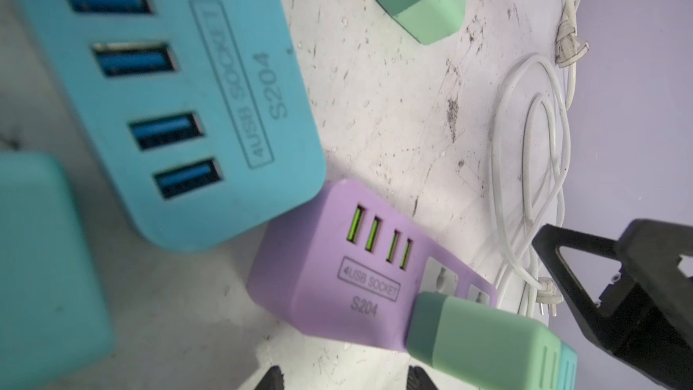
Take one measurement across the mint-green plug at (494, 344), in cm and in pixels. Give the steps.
Real size ≈ 2.6 cm
Edges: (481, 389), (504, 311)
Size in pixels = sqrt((504 - 481)^2 + (389 - 311)^2) = 81 px
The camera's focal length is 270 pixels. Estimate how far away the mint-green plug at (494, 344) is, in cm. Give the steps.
Distance from the camera = focal length * real size / size in pixels = 270 * 2.6 / 81 = 8.7 cm
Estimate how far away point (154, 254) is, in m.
0.08
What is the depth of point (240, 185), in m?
0.07
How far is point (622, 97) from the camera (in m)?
0.42
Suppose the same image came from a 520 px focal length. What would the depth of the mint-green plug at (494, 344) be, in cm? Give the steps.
Distance from the camera = focal length * real size / size in pixels = 520 * 2.6 / 81 = 16.7 cm
